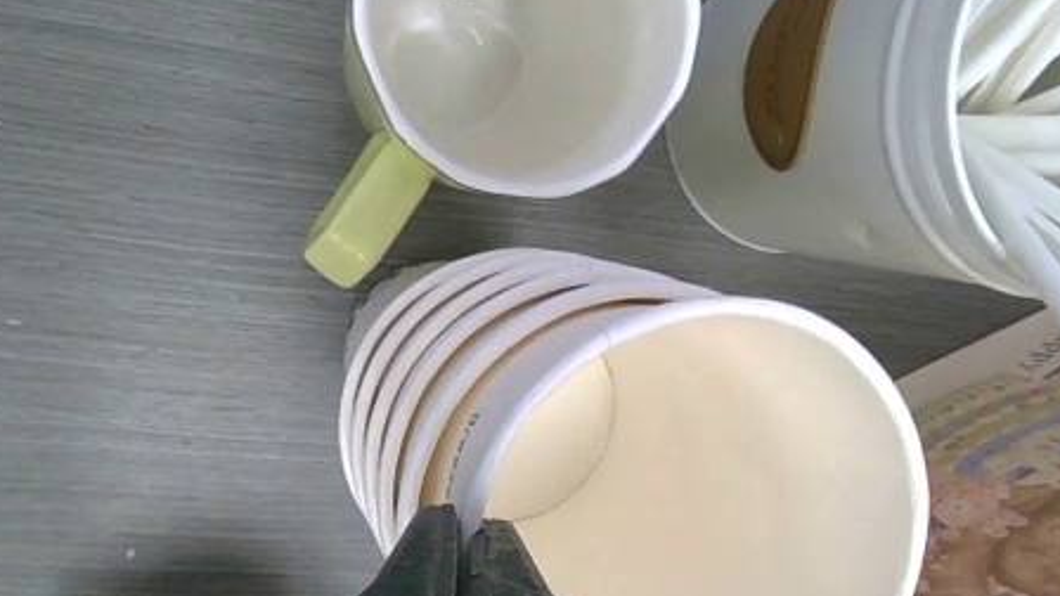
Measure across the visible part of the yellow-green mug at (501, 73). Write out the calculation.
True span ≈ 7.9 cm
Edge pixels: (347, 48), (676, 102)
Apparent span = √((676 - 347)² + (102 - 48)²) = 333 px
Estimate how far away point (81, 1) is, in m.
0.29
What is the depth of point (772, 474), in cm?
18.8
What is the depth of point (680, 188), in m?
0.35
